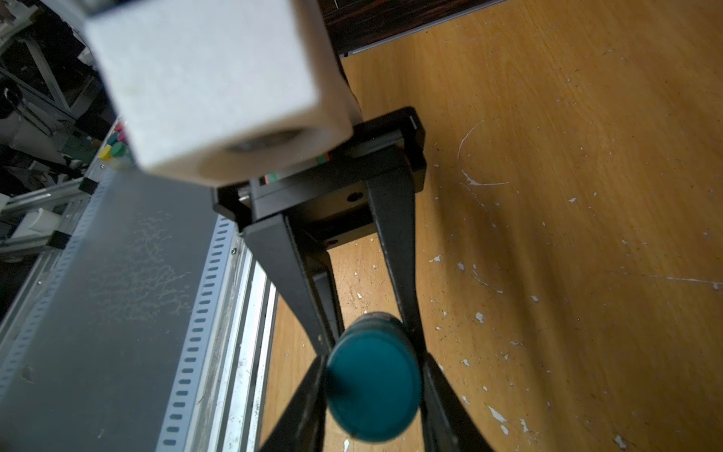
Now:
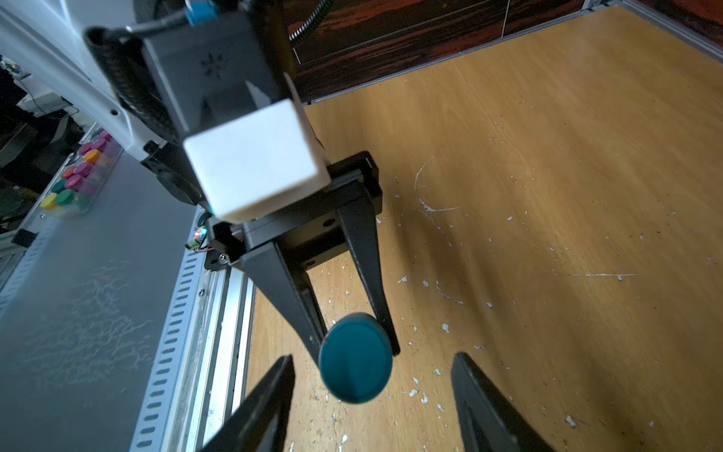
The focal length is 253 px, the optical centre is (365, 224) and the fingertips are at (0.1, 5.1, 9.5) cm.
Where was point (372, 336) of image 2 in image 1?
[395, 355]
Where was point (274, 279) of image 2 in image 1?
[281, 261]
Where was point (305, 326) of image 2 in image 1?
[314, 323]
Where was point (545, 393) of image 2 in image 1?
[592, 406]
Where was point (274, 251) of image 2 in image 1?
[283, 226]
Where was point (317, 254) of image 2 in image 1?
[340, 233]
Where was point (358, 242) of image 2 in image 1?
[389, 226]
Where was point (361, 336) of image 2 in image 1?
[381, 356]
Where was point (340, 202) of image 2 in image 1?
[371, 171]
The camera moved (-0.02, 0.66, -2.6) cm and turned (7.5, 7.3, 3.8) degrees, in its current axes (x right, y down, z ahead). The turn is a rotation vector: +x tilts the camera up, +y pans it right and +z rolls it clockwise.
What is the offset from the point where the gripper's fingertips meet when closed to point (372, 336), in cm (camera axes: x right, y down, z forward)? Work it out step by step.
Same point in image 1: (395, 355)
Lens distortion: small
With the camera's turn undone = (395, 355) rotated by (-7.5, -7.3, -3.8) degrees = (374, 397)
Parallax in y = 397 - 336 = 61 px
Pixels from centre = 397 - 224 = 173 px
Depth = (focal length × move down - pixels from centre × move ahead) / parallax = (253 × 0.66 - 173 × (-2.6)) / 61 = (166.98 - (-449.8)) / 61 = 616.78 / 61 = 10.1 cm
Right of the camera ≈ 0.3 cm
Down from the camera ≈ 4.2 cm
From the fingertips = (right, down, depth) - fingertips = (0.3, 4.2, 10.1) - (0.1, 5.1, 9.5) = (0.2, -0.9, 0.6) cm
Between the fingers? maybe
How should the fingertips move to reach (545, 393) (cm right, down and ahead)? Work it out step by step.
Same point in image 1: (592, 406)
Lens distortion: small
With the camera's turn undone = (592, 406) rotated by (-7.5, -7.3, -3.8) degrees = (570, 423)
Parallax in y = 423 - 393 = 30 px
Pixels from centre = 423 - 224 = 199 px
Depth = (focal length × move down - pixels from centre × move ahead) / parallax = (253 × 0.66 - 199 × (-2.6)) / 30 = (166.98 - (-517.4)) / 30 = 684.38 / 30 = 22.8 cm
Right of the camera ≈ 16.2 cm
Down from the camera ≈ 14.2 cm
From the fingertips = (right, down, depth) - fingertips = (16.2, 14.2, 22.8) - (0.1, 5.1, 9.5) = (16.1, 9.1, 13.3) cm
Between the fingers? no
